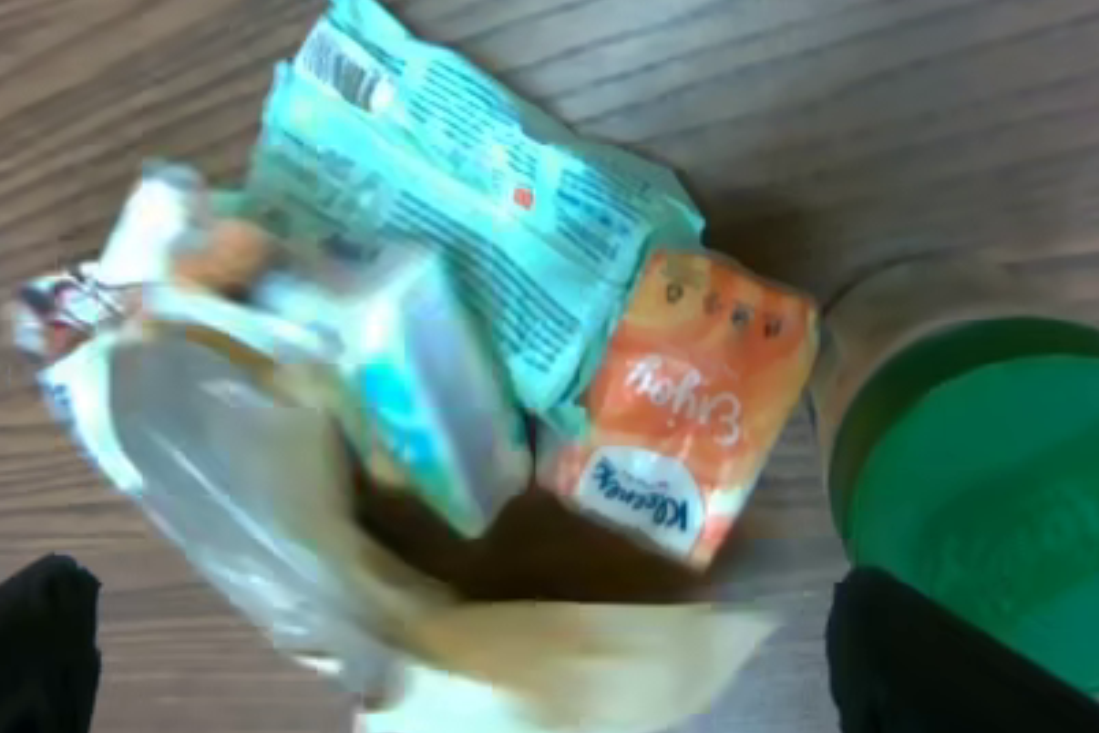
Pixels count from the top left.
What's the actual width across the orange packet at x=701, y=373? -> Approximately 4.5 centimeters.
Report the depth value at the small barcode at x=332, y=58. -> 22.9 centimeters, roughly.
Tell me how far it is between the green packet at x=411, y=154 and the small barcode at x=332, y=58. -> ~3.2 centimeters
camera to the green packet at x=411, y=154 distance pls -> The green packet at x=411, y=154 sits about 22.8 centimeters away.
